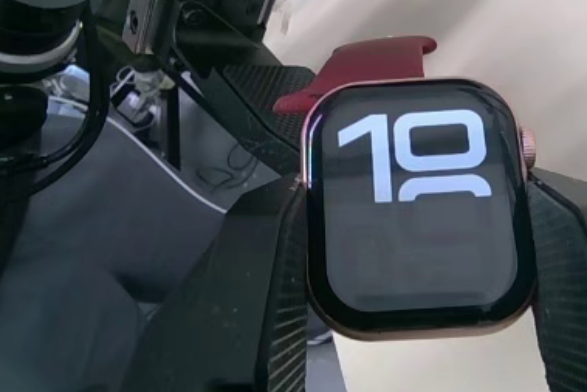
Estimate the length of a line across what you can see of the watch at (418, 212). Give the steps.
Real size ~ 4.1 cm
Edge pixels: (412, 79), (425, 339)
Size in the image = sqrt((425 - 412)**2 + (339 - 79)**2) = 260 px
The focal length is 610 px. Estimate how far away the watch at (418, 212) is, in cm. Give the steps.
Depth = focal length * real size / size in the image = 610 * 4.1 / 260 = 9.6 cm
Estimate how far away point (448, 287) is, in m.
0.09
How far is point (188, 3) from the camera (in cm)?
14.9
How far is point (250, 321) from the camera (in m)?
0.06
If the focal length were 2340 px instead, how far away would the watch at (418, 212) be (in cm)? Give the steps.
Depth = focal length * real size / size in the image = 2340 * 4.1 / 260 = 36.9 cm
